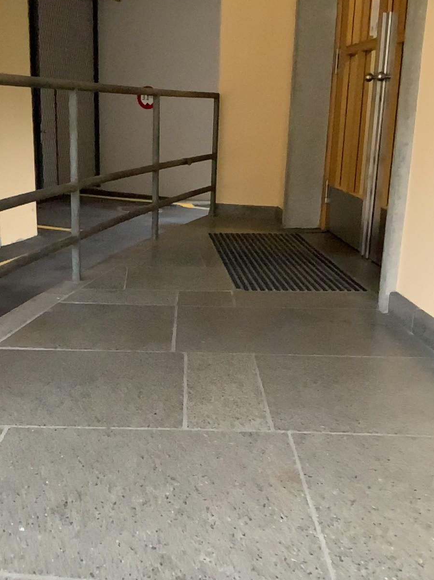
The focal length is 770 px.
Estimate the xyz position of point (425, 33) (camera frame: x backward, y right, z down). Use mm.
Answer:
(-3089, 808, -995)

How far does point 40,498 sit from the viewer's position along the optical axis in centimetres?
166

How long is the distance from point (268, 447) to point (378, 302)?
1596 millimetres

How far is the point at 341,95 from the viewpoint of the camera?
4886 mm

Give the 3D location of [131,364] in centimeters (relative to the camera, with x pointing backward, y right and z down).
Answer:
(-256, -29, 25)

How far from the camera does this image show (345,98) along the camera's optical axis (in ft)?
15.9

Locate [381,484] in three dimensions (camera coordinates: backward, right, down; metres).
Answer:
(-1.78, 0.38, 0.45)

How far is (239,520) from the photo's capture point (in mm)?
1607

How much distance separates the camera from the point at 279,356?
8.84 feet

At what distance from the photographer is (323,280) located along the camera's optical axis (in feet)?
12.8

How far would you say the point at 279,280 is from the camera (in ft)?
12.7

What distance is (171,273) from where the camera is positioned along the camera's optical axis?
13.0 feet

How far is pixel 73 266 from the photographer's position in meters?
3.59

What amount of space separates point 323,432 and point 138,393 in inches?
22.7
